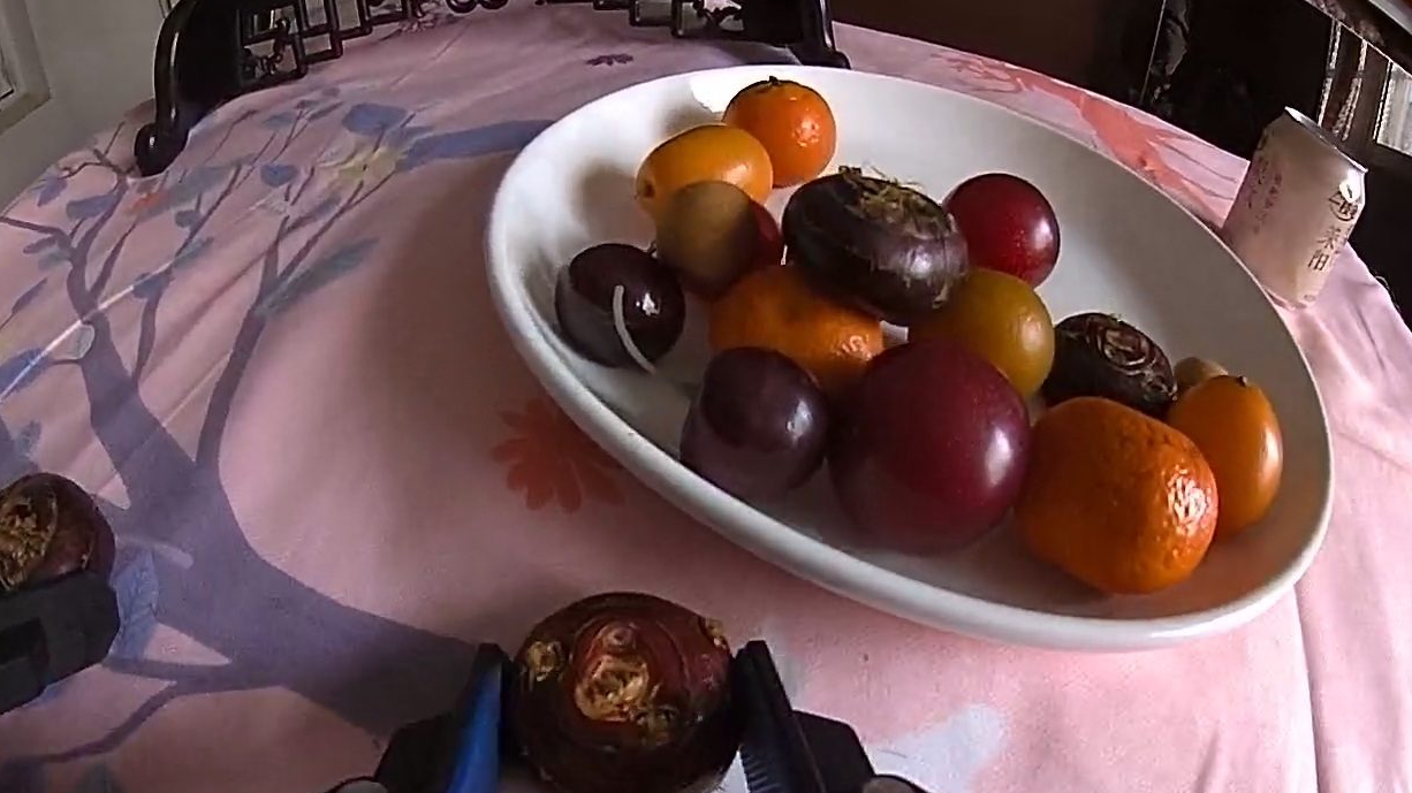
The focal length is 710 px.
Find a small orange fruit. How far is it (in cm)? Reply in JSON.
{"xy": [782, 114], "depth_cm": 20.7}
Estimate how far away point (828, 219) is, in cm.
12.7
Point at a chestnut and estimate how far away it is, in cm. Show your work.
Position in the image: (622, 722)
Edge pixels: (509, 723), (729, 696)
Size in the image = √((729 - 509)² + (723 - 696)²) = 222 px
Physical size ≈ 3.5 cm
Depth = focal length × physical size / size in the image = 710 × 3.5 / 222 = 11.2 cm
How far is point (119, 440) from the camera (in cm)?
16.7
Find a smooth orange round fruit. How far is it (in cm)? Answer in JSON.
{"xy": [1121, 504], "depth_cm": 10.4}
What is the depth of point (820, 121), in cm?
21.0
